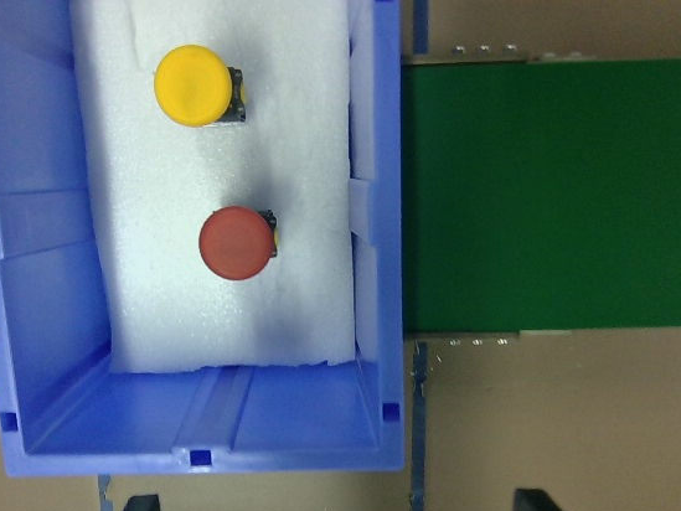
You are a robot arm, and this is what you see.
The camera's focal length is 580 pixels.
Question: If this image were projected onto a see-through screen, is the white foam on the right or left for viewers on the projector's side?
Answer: left

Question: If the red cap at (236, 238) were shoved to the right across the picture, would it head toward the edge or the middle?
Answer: the middle

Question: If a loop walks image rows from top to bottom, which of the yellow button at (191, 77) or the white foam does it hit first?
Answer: the yellow button

